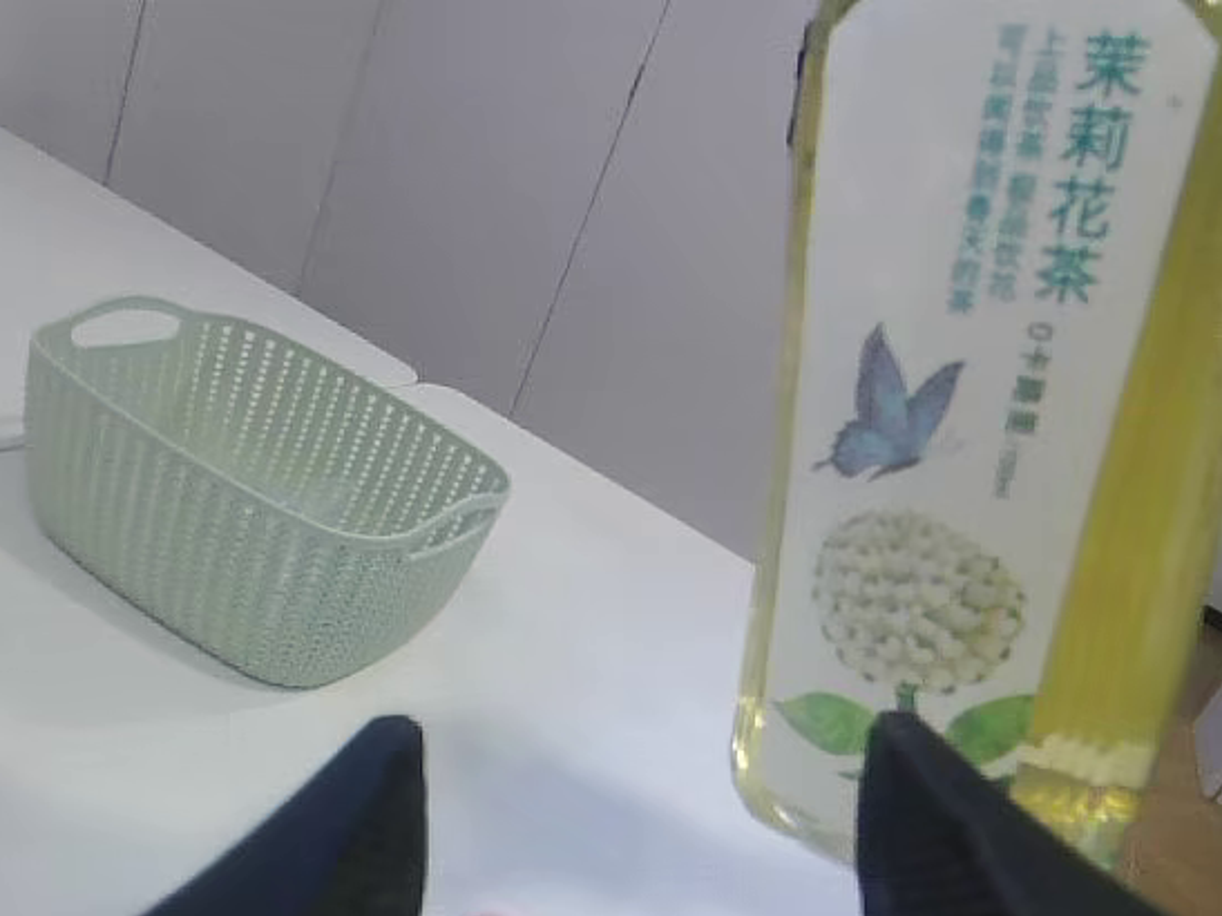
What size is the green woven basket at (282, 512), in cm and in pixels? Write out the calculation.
Real span ≈ 20.9 cm
Edges: (30, 364), (440, 606)
Span in pixels = √((440 - 30)² + (606 - 364)²) = 476 px
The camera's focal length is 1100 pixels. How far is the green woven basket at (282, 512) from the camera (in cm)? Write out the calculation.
Distance from the camera = focal length × real span / span in pixels = 1100 × 20.9 / 476 = 48.3 cm
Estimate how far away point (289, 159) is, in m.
1.438
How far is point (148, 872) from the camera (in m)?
0.373
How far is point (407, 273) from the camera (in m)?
1.479
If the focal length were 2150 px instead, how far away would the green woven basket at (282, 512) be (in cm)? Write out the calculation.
Distance from the camera = focal length × real span / span in pixels = 2150 × 20.9 / 476 = 94.4 cm
